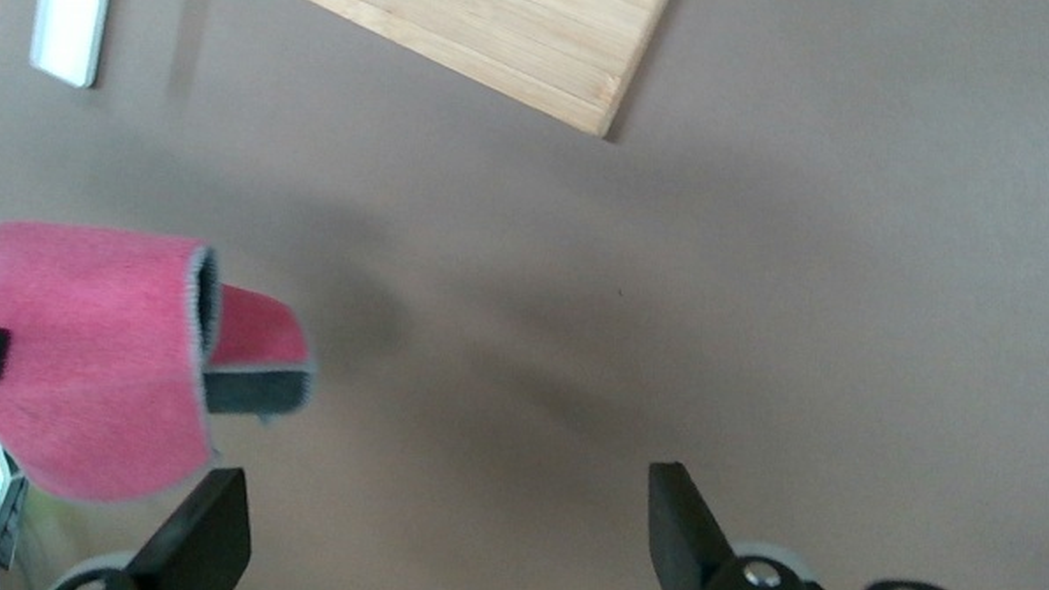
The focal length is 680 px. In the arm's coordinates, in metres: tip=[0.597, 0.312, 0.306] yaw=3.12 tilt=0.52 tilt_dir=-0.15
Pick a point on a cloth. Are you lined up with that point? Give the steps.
Cloth: at (99, 356)
Going straight down, the gripper lands at: (714, 295)
Gap right in the image ≈ -0.245 m
Gap up in the image ≈ -0.011 m
Image right, in the arm's axes = (cos(yaw), sin(yaw)) = (cos(3.12), sin(3.12)) = (-1.000, 0.022)
Image up, in the arm's axes = (-sin(yaw), cos(yaw)) = (-0.022, -1.000)
Move = gap right × image right + gap up × image up = -0.245 × (-1.000, 0.022) + (-0.011) × (-0.022, -1.000) = (0.245, 0.006) m
New position = tip + move = (0.597, 0.312) + (0.245, 0.006) = (0.842, 0.318) m
Distance to move = √(0.245² + 0.006²) = 0.245 m
Lined up (within 0.02 m)? 0.245 ≥ 0.02, so no
